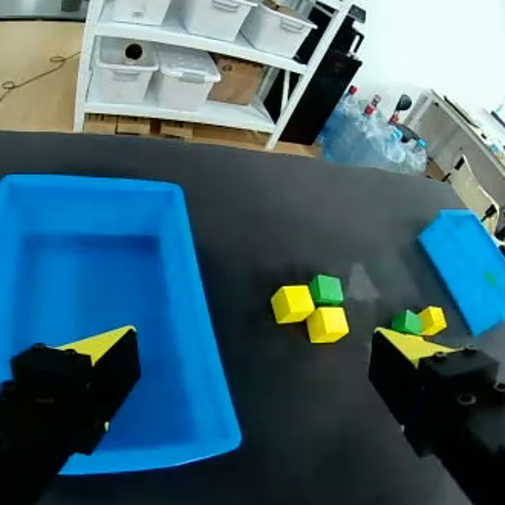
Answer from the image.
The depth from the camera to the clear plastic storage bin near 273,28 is 130.7 centimetres.
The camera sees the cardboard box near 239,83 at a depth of 163.8 centimetres.
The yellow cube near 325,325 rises 3.0 centimetres from the work surface.
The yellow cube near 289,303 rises 2.9 centimetres from the work surface.
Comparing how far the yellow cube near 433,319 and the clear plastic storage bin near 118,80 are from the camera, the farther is the clear plastic storage bin.
